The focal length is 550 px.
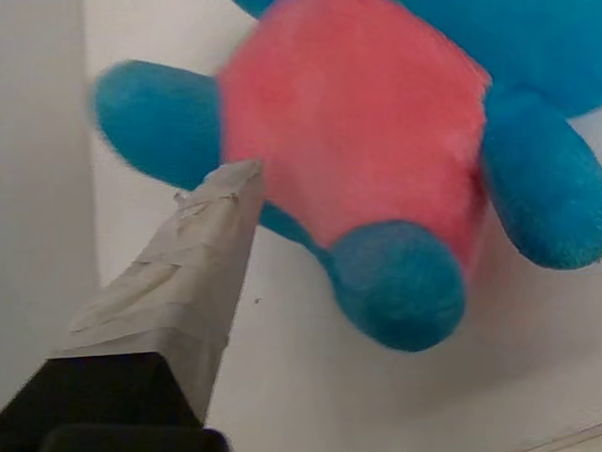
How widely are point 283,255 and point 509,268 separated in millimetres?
87

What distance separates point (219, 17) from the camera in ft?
0.94

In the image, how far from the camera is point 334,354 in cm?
19.3

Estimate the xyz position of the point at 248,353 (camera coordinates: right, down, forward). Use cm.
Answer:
(-1.8, 4.7, 20.8)

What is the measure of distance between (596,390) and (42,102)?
230 mm

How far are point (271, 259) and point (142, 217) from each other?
6.7cm

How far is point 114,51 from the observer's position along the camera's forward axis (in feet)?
0.95

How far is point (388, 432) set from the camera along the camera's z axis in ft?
0.57

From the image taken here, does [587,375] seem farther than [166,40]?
No

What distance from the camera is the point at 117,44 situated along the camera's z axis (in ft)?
0.96

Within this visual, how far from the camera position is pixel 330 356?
193 mm

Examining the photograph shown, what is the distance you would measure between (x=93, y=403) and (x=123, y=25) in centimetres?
26.5

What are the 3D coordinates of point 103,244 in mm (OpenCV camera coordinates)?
(-76, 7, 232)

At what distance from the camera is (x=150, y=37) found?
297 millimetres

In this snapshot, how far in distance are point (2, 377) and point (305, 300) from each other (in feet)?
0.31

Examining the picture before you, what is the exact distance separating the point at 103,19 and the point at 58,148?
0.325 feet

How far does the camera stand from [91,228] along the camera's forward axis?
9.03 inches

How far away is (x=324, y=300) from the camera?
203 mm

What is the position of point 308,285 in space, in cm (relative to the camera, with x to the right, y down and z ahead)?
(0.4, 2.2, 20.8)
